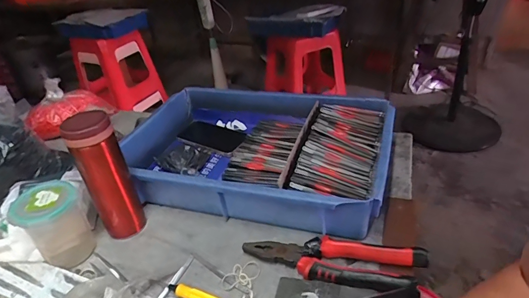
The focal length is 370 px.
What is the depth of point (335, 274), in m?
0.450
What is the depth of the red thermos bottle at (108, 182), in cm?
53.1
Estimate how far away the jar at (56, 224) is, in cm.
50.6
